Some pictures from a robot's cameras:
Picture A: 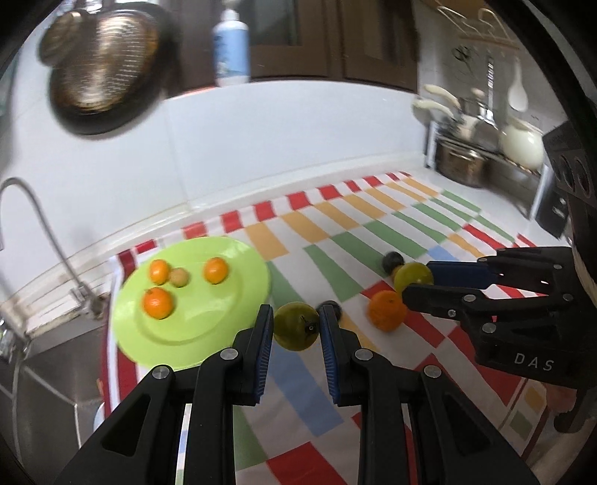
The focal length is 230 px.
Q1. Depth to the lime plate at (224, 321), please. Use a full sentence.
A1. The estimated depth of the lime plate at (224, 321) from the camera is 0.232 m.

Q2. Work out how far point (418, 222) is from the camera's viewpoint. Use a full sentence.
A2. The range from the camera to point (418, 222) is 0.379 m.

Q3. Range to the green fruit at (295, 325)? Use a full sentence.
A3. The estimated depth of the green fruit at (295, 325) from the camera is 0.120 m.

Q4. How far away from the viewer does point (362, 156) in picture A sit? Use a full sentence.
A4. The distance between the lens and point (362, 156) in picture A is 0.519 m.

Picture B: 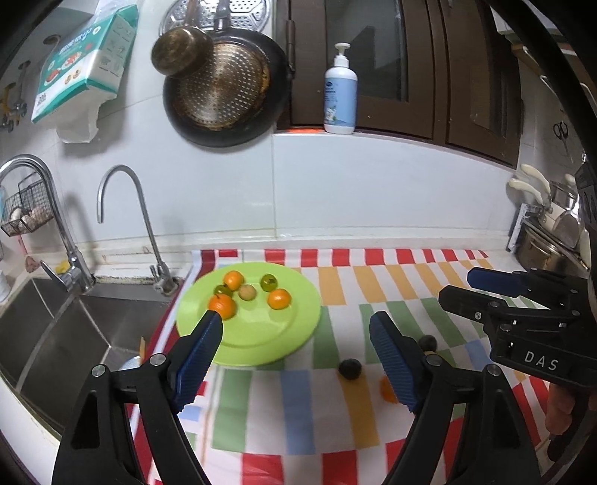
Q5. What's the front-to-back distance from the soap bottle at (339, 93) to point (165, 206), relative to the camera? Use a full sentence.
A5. Point (165, 206) is more remote from the camera than the soap bottle at (339, 93) by 0.088 m.

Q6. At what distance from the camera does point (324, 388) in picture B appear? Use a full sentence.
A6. Along the camera's viewing axis, point (324, 388) in picture B is 0.234 m out.

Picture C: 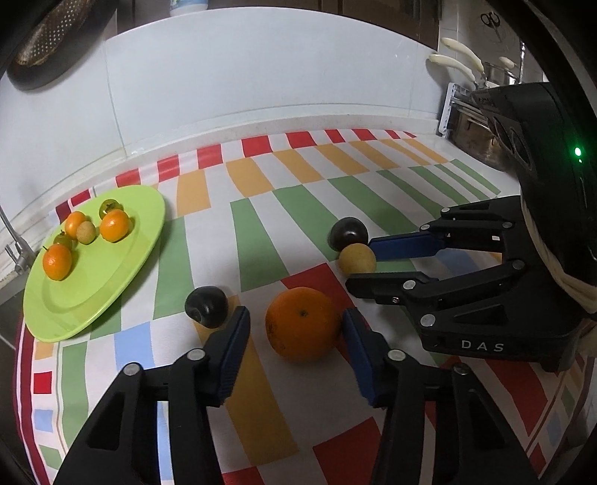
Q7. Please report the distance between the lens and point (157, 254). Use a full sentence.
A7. From where the picture was taken, point (157, 254) is about 0.180 m away.

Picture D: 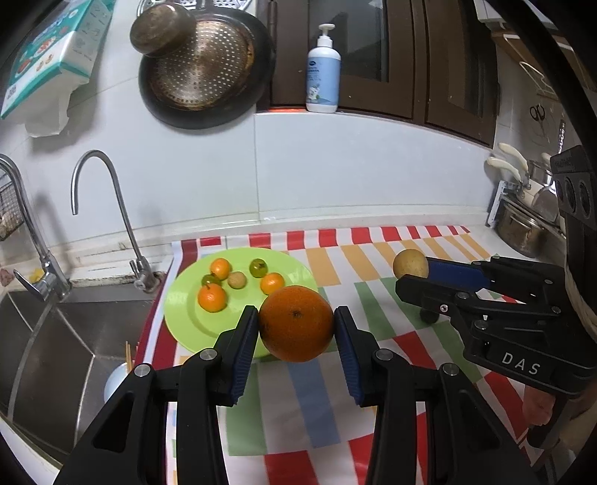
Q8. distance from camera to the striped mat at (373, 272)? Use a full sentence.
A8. The distance between the lens and the striped mat at (373, 272) is 0.378 m.

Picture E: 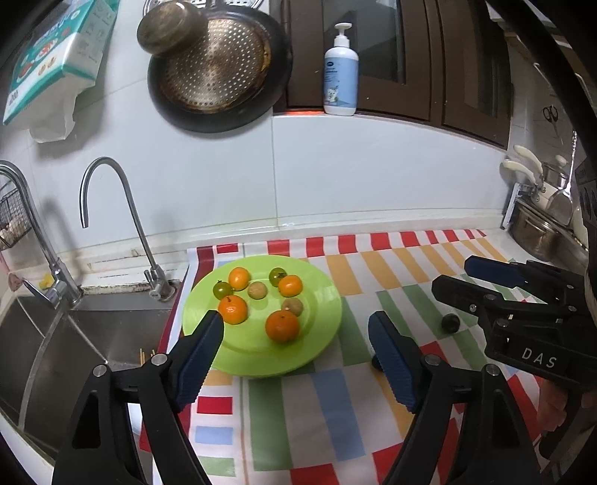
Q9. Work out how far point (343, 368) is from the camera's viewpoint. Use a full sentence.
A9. As far as I can tell, point (343, 368) is 0.238 m from the camera.

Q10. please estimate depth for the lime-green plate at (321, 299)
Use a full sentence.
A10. The distance between the lens and the lime-green plate at (321, 299) is 0.317 m.

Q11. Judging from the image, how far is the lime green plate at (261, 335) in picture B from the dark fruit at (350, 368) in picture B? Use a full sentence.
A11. distance from the lime green plate at (261, 335) in picture B to the dark fruit at (350, 368) in picture B is roughly 0.129 m

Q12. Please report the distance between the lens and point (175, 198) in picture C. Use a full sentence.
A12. The camera sees point (175, 198) in picture C at a depth of 0.243 m.

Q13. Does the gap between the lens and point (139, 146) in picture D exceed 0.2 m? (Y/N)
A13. Y

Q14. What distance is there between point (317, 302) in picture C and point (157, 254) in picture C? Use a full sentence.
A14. A string stretched from point (317, 302) in picture C to point (157, 254) in picture C would measure 0.153 m.

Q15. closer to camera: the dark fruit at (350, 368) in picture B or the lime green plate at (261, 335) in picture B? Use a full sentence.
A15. Of the lime green plate at (261, 335) in picture B and the dark fruit at (350, 368) in picture B, the one nearer the lens is the dark fruit.

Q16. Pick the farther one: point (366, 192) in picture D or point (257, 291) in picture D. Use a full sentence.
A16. Comparing point (366, 192) in picture D with point (257, 291) in picture D, the object at greater depth is point (366, 192) in picture D.

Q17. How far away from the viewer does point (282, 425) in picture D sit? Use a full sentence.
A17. The camera's distance to point (282, 425) in picture D comes out to 0.177 m.

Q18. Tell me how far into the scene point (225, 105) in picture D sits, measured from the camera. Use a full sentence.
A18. Relative to the camera, point (225, 105) in picture D sits at a depth of 0.281 m.

